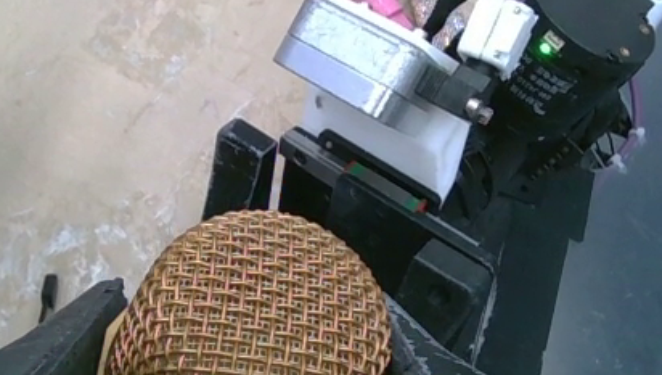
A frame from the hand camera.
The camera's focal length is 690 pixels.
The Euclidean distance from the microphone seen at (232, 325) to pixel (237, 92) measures 18.4 in.
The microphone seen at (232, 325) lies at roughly 3.8 in from the camera.
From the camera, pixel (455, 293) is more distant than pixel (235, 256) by 4.4 in.
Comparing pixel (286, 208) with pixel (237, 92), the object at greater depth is pixel (237, 92).
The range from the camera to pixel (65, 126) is 20.0 in.
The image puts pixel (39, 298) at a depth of 18.1 in.
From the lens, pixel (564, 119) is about 10.7 in away.
